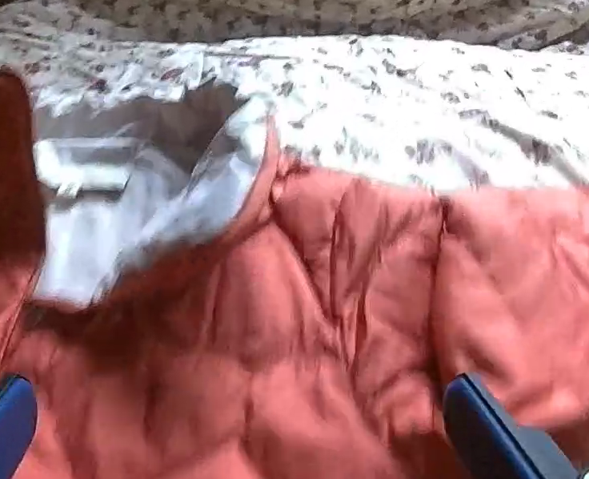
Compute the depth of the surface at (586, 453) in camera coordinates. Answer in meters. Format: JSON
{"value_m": 0.156}

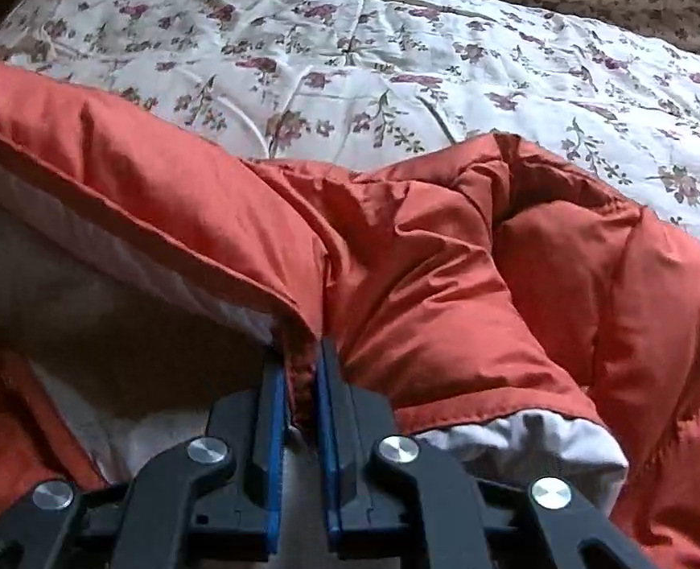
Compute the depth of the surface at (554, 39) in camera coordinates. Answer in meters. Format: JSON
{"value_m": 0.387}

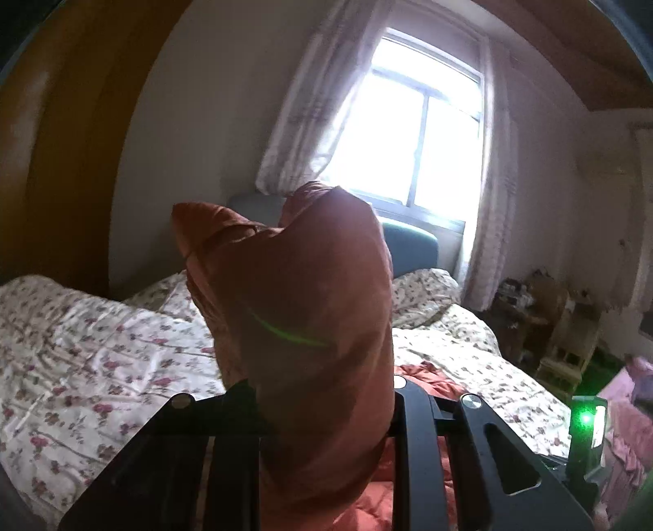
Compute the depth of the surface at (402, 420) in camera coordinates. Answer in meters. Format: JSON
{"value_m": 0.064}

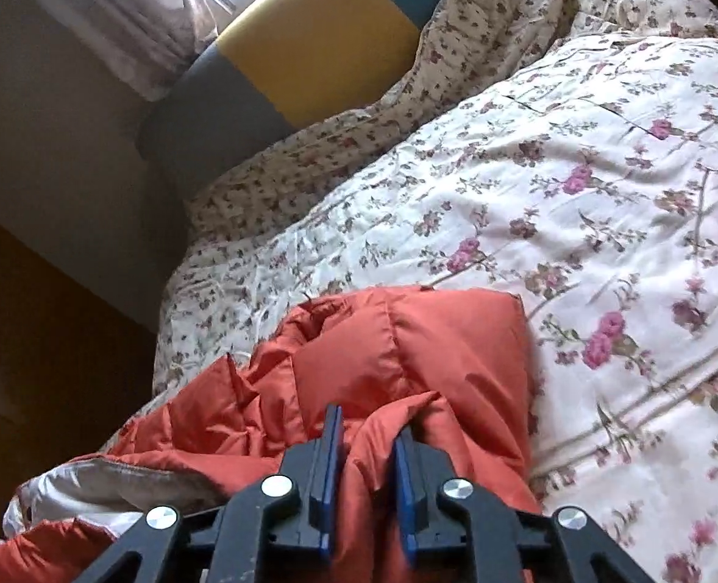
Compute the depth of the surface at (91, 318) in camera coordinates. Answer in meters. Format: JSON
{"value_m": 1.459}

